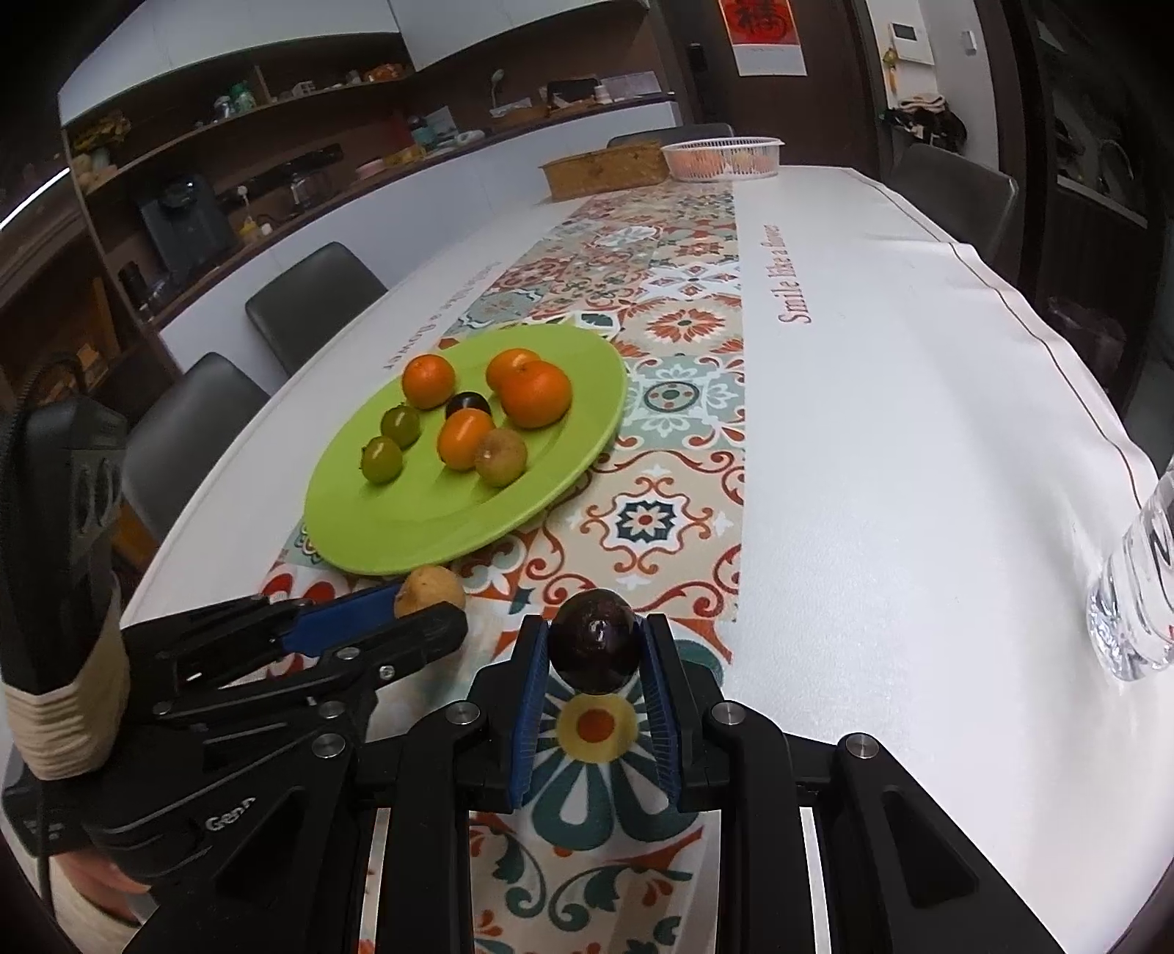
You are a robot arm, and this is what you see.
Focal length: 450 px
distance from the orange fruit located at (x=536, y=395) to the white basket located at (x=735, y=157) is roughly 77.4 cm
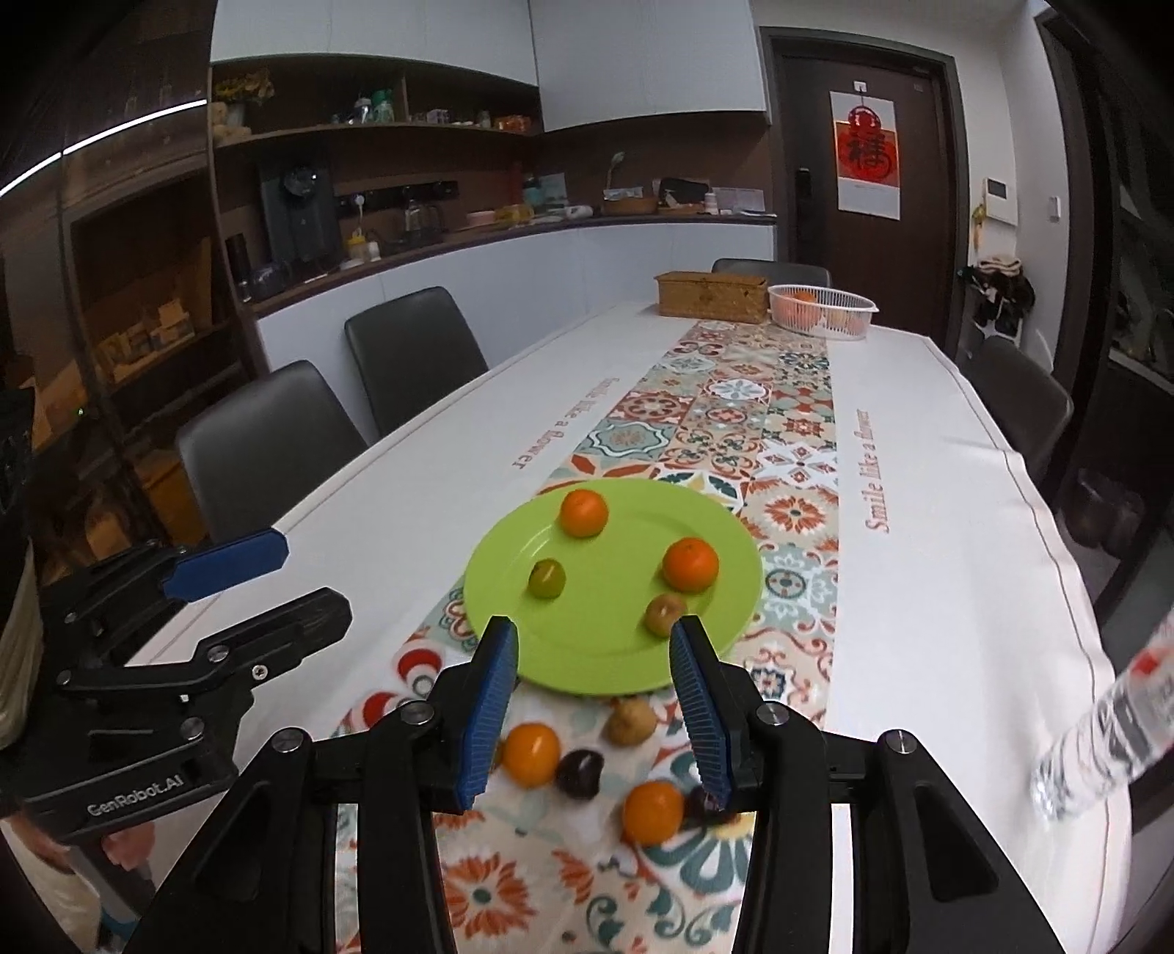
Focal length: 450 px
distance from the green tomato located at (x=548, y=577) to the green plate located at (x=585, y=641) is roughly 5.3 cm
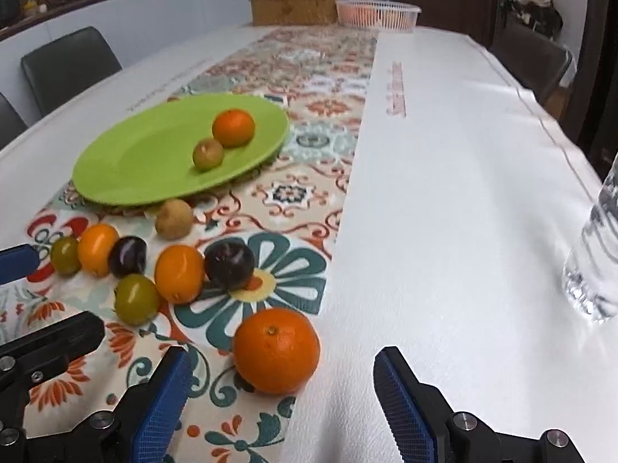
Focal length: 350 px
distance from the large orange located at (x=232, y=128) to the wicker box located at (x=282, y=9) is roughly 85.1 cm
